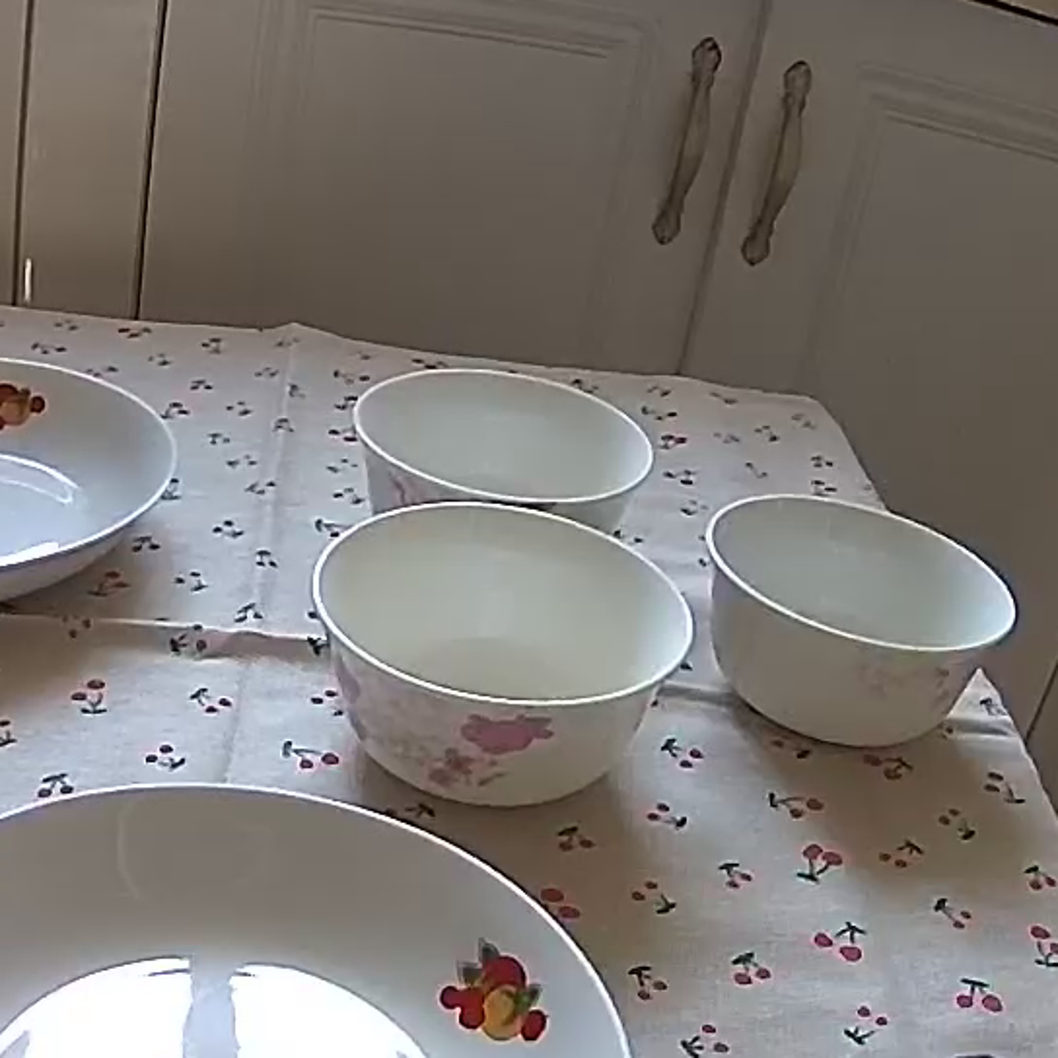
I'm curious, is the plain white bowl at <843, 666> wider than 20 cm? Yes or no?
no
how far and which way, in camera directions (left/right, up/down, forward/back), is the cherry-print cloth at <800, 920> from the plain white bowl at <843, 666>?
left 2.2 cm / down 7.4 cm / back 3.6 cm
